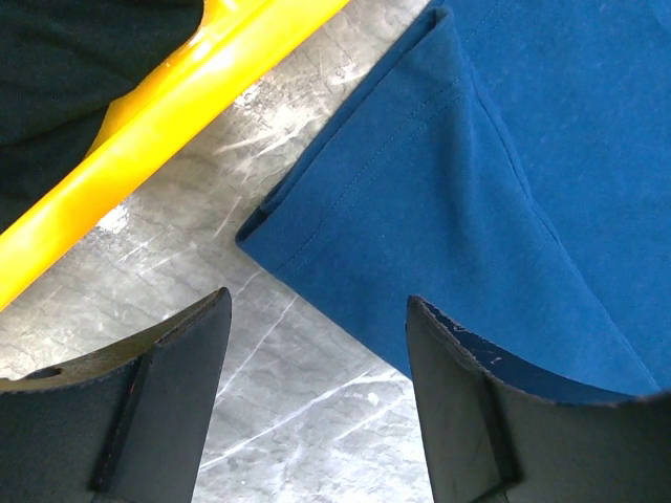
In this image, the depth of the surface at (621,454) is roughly 0.04 meters.
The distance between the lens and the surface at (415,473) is 0.25 meters.
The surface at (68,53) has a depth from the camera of 0.11 meters.
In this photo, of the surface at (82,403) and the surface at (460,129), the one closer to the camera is the surface at (82,403).
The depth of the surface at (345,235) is 0.18 meters.
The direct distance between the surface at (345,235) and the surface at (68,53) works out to 0.12 meters.
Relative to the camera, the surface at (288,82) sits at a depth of 0.16 meters.
